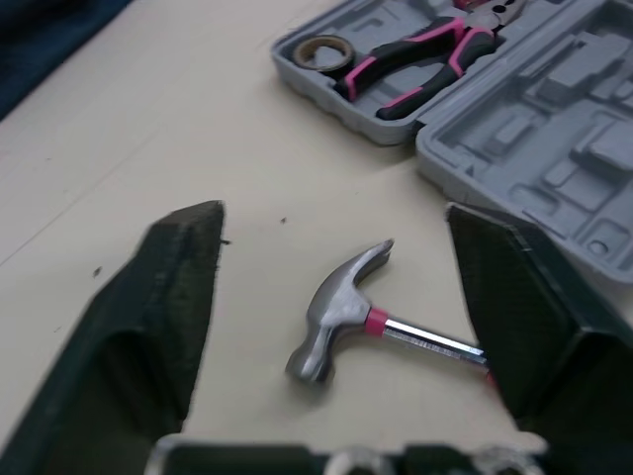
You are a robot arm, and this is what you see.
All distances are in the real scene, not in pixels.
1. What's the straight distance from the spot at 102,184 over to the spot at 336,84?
18.2 cm
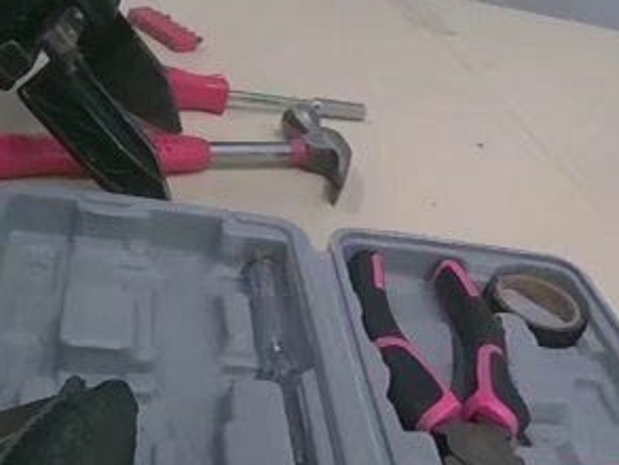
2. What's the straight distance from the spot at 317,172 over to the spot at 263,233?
11.7 cm
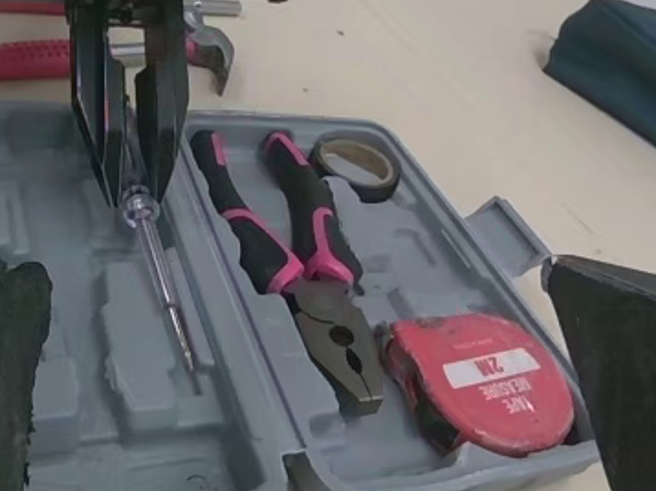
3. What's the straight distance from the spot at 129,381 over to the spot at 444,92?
35.2 cm
